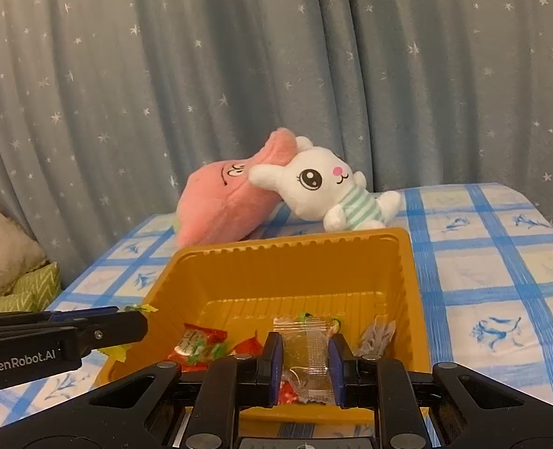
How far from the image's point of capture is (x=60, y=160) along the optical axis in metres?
0.821

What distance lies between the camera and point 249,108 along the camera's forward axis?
73.5 cm

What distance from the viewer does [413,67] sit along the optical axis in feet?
1.673

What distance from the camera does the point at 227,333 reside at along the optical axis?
339 millimetres

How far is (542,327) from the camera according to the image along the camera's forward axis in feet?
0.819

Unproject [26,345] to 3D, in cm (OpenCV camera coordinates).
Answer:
(-9.4, 4.1, 9.9)

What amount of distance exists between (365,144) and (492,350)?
0.464 m

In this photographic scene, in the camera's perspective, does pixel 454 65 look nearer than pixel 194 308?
No

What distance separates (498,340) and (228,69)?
0.677m

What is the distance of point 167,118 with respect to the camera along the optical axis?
726mm

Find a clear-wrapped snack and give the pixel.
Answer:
(307, 355)

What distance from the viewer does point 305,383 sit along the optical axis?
119 millimetres

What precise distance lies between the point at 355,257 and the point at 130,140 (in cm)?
64.7

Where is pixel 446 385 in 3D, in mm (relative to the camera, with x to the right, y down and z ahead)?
(41, 38, 70)

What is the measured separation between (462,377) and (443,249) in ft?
1.238

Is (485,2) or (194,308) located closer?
(194,308)

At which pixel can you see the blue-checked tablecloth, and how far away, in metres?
[516, 271], 0.331 metres

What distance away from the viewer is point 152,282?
1.660 ft

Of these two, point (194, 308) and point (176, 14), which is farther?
point (176, 14)
